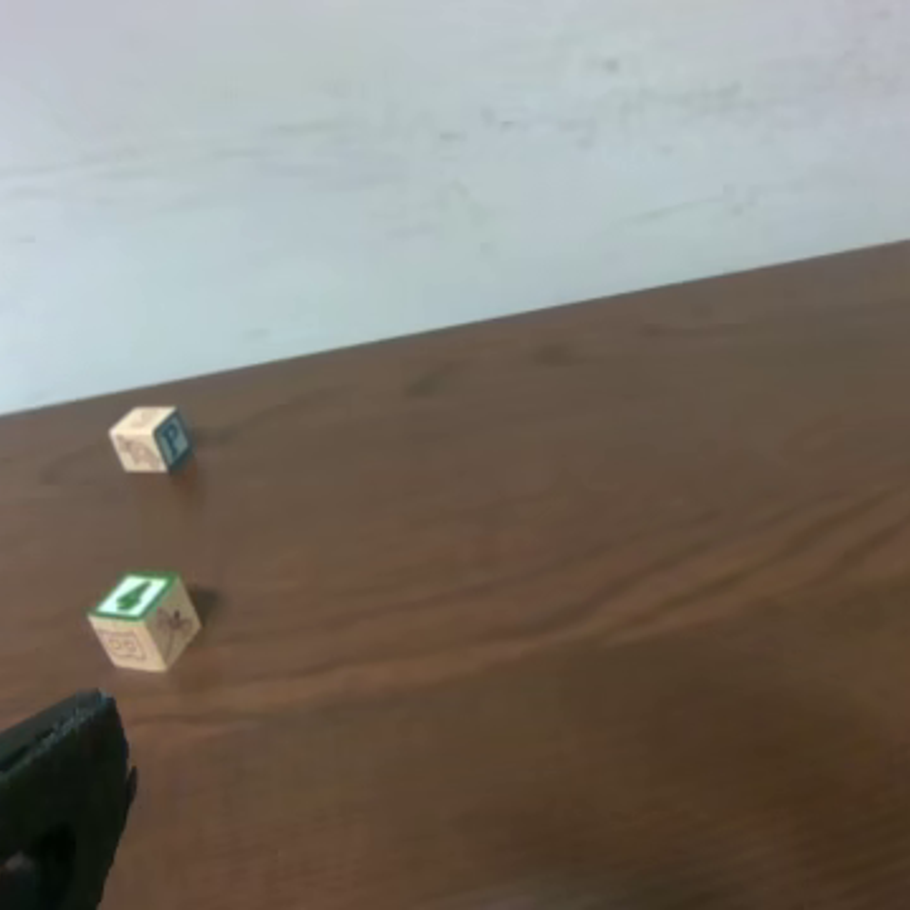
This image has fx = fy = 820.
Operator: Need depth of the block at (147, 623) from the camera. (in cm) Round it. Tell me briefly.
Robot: Maybe 34 centimeters.
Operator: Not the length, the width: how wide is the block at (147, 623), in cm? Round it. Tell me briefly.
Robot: Roughly 4 centimeters.
